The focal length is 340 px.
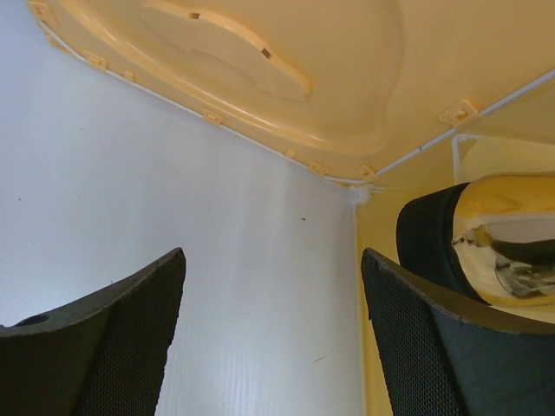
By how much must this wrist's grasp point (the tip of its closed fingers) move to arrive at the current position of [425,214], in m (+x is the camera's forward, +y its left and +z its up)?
(0.041, -0.086, 0.018)

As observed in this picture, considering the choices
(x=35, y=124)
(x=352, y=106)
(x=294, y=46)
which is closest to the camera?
(x=294, y=46)

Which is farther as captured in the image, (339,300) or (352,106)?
(339,300)

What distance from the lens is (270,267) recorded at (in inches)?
13.89

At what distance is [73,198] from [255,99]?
0.196 metres

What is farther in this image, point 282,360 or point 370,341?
point 370,341

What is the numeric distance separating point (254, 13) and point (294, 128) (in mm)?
124

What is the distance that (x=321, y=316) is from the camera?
355 millimetres

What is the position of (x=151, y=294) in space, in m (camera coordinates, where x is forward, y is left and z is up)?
(0.108, 0.040, -0.027)

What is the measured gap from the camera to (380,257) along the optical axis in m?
0.129

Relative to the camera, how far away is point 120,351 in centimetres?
8.7

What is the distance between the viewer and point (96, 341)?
2.99 inches

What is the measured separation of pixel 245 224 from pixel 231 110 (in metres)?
0.117

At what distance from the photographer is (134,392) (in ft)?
0.313

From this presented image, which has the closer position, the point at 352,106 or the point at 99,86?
the point at 352,106

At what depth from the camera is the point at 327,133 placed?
32.3 cm

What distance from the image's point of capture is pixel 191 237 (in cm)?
33.9

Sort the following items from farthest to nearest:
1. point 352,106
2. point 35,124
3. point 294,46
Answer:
1. point 35,124
2. point 352,106
3. point 294,46

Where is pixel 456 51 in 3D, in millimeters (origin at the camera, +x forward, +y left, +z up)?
(187, -101, 88)

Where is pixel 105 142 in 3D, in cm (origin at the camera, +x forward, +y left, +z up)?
(33.8, 17.1, 6.7)

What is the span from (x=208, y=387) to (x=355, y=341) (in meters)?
0.156

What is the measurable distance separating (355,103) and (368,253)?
167mm

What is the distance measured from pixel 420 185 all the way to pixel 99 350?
34.1cm

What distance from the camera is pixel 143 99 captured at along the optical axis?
0.357 metres

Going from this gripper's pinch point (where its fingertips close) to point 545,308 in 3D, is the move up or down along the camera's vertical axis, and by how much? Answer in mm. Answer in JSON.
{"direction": "down", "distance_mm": 27}

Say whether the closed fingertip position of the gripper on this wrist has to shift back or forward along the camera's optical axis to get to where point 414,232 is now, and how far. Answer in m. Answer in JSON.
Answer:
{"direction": "forward", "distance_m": 0.047}

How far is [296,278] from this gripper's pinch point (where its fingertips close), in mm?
216
